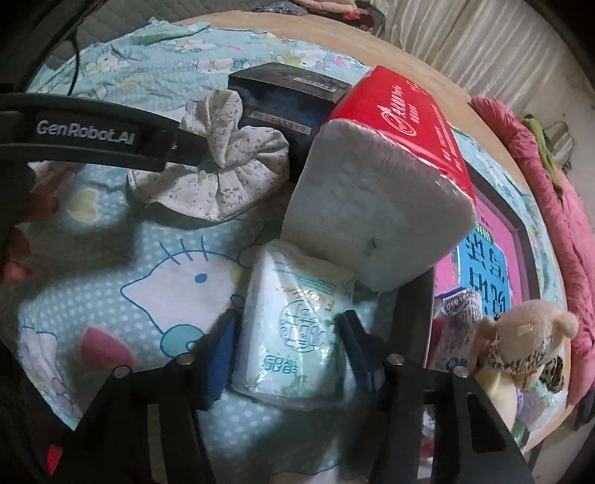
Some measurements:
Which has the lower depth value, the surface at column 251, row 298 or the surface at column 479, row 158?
surface at column 251, row 298
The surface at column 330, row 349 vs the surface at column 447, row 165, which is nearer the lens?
surface at column 447, row 165
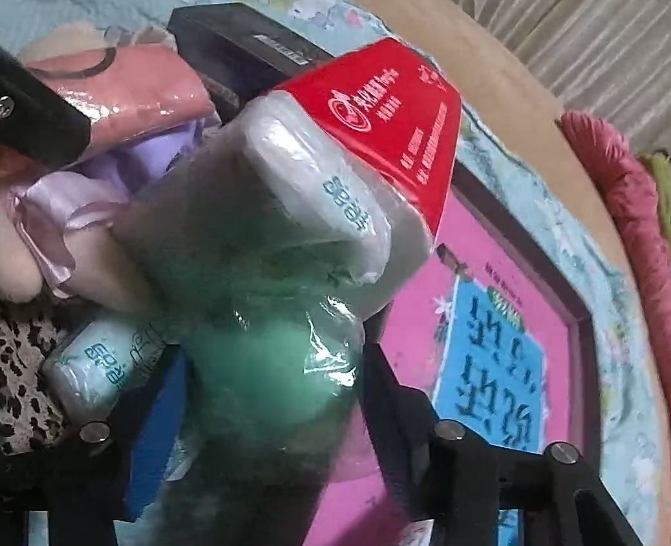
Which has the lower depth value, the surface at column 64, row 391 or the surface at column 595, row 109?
surface at column 64, row 391
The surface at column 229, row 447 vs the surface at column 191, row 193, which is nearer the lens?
surface at column 191, row 193
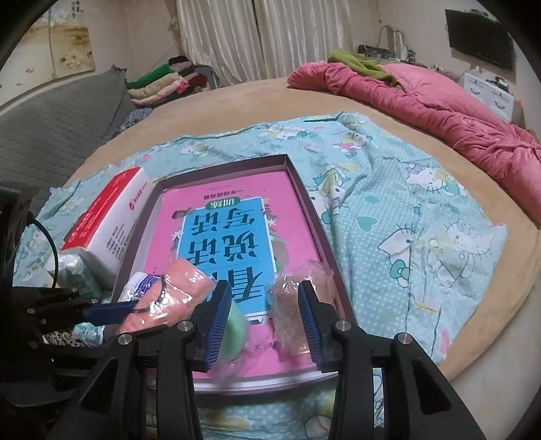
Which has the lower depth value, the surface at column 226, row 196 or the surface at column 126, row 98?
surface at column 226, row 196
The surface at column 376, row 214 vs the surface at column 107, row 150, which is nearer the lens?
surface at column 376, row 214
